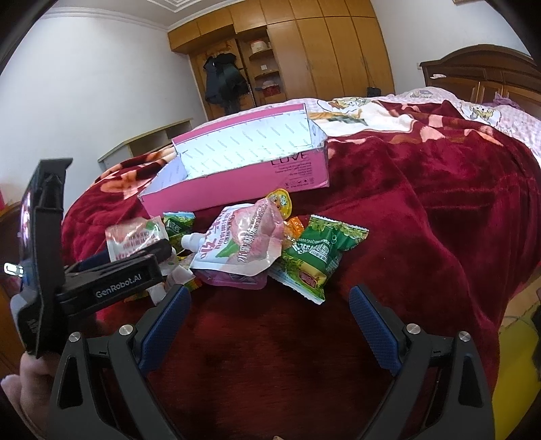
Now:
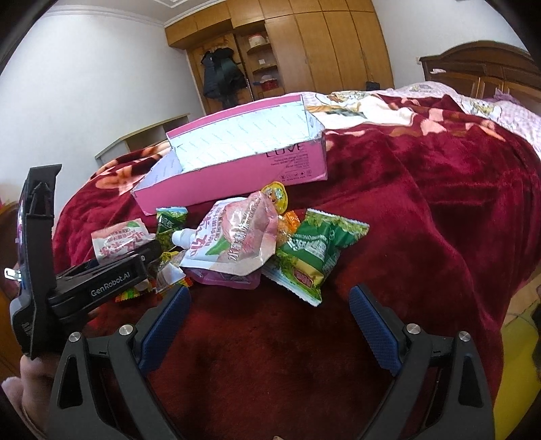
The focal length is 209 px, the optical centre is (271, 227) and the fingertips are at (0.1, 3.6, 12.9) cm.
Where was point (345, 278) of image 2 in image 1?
[346, 279]
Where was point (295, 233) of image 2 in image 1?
[299, 237]
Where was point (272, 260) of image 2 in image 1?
[278, 262]
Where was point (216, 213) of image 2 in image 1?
[225, 218]
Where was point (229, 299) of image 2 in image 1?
[237, 299]
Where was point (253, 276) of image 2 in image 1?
[260, 277]
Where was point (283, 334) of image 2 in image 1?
[289, 332]
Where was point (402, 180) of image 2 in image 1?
[401, 187]
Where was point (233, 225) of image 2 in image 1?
[241, 230]
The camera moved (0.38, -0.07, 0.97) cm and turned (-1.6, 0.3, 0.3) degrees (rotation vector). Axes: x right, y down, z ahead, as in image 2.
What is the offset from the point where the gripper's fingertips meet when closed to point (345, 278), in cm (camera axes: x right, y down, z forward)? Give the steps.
Same point in image 1: (346, 279)
Lens distortion: small
Corrected for the turn = (346, 279) rotated by (1.6, -0.3, -0.3) degrees = (345, 272)
Disparity in y = 272 − 278 = -6 px, too small to triangulate
Depth by eye ≈ 12.7 cm
Right of the camera ≈ 4.8 cm
Down from the camera ≈ 3.3 cm
From the fingertips = (right, down, depth) − fingertips = (4.8, 3.3, 12.7) − (0.1, 3.6, 12.9) = (4.7, -0.3, -0.2) cm
Would closing now pinch that exact spot? maybe
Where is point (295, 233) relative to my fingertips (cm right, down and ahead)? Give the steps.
Same point in image 1: (299, 237)
Lens distortion: small
Corrected for the turn = (299, 237) rotated by (1.6, -0.3, -0.3) degrees = (298, 231)
Disparity in x = 298 − 295 = 3 px, too small to triangulate
Depth by eye ≈ 15.0 cm
Right of the camera = (x − centre x) × depth / focal length = (295 − 271) × 15.0 / 209 = 1.7 cm
Down from the camera = (y − centre y) × depth / focal length = (233 − 227) × 15.0 / 209 = 0.4 cm
From the fingertips = (right, down, depth) − fingertips = (1.7, 0.4, 15.0) − (0.1, 3.6, 12.9) = (1.6, -3.2, 2.1) cm
Would closing now pinch that exact spot? no
